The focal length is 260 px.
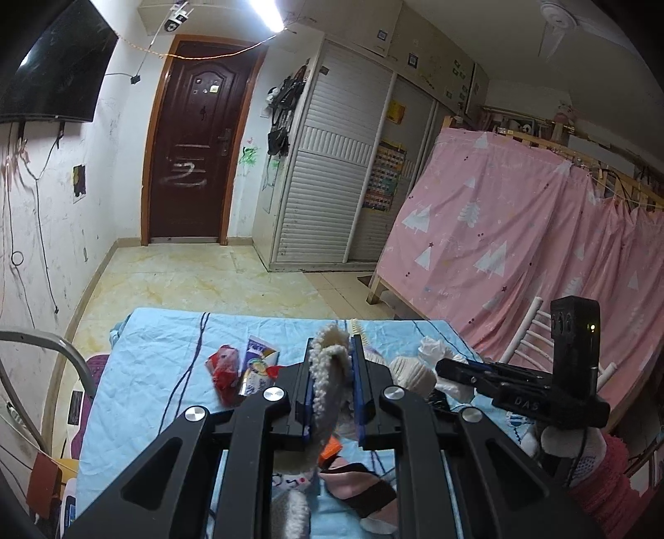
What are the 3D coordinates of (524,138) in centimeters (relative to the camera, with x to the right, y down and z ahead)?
(121.7, -91.8, 107.8)

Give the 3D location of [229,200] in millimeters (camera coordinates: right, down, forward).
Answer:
(-999, -789, 2230)

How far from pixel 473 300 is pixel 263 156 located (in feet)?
7.059

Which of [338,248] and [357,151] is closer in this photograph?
[357,151]

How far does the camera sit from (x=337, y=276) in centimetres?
239.2

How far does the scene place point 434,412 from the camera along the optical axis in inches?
2.68

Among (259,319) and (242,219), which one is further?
(242,219)

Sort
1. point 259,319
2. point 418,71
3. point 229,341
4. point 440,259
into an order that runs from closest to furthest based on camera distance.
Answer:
point 229,341 → point 259,319 → point 440,259 → point 418,71

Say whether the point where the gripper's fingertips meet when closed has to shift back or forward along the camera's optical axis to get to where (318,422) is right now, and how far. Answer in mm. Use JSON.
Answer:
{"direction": "back", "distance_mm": 51}

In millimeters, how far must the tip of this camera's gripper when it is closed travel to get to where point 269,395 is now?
59

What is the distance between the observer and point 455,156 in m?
1.483

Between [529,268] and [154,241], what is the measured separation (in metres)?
3.023

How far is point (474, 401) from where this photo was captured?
307mm

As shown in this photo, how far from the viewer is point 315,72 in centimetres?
141.8

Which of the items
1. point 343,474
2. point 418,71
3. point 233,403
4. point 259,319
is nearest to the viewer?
point 343,474

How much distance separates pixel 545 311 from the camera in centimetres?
104.4

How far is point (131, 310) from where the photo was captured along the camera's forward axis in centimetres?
123.5

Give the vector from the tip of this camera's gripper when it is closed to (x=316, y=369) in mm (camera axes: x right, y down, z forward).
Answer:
(-6, -4, -43)

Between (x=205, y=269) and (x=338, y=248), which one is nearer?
(x=205, y=269)

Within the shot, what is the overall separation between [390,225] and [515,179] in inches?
60.25

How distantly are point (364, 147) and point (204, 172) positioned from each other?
148.5cm

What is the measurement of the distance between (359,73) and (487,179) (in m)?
1.330

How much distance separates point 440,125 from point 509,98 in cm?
107.5

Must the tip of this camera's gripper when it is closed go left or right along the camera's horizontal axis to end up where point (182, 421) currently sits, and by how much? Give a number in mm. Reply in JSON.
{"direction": "left", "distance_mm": 44}

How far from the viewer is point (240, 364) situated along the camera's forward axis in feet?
0.937

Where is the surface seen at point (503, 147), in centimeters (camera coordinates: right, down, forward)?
(109.1, -86.7, 119.9)

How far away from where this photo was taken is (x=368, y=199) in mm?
2315
